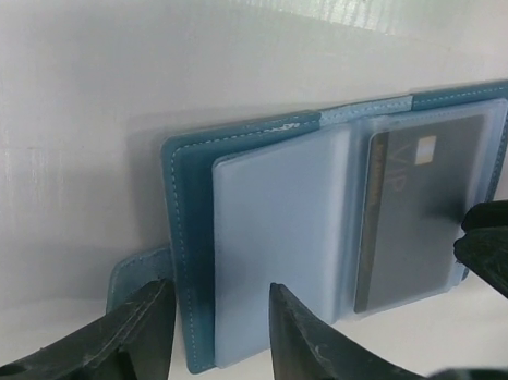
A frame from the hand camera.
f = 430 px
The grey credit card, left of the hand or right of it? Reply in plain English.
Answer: The answer is right.
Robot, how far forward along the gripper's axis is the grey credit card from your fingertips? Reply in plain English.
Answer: About 0.052 metres along the axis.
